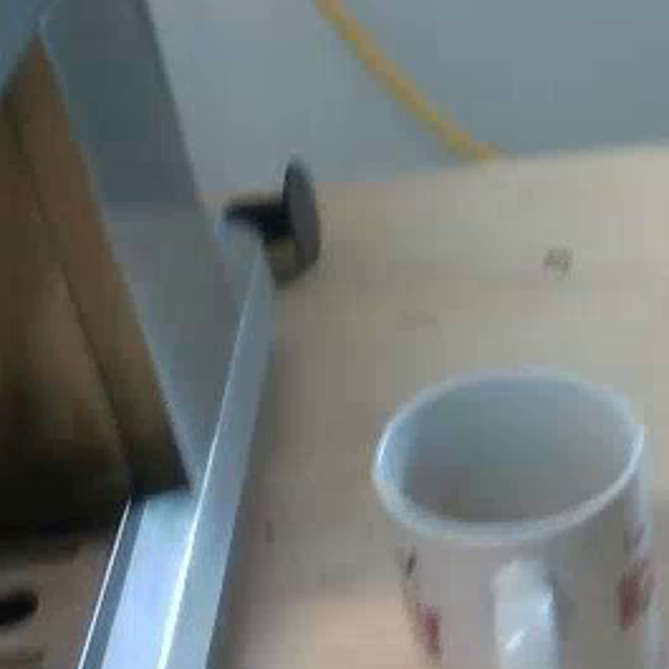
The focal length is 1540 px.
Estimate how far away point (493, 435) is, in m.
0.51
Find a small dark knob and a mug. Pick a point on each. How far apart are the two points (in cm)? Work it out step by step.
Small dark knob: pixel (284, 218), depth: about 72.1 cm
Mug: pixel (523, 536), depth: about 42.9 cm
Gap in the image plane: about 16.6 cm
Depth gap = 72.1 - 42.9 = 29.2 cm
Total distance = sqrt(gap in the image plane^2 + depth gap^2) = sqrt(16.6^2 + 29.2^2) = 33.6 cm
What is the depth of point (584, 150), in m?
1.35
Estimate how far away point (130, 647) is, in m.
0.47
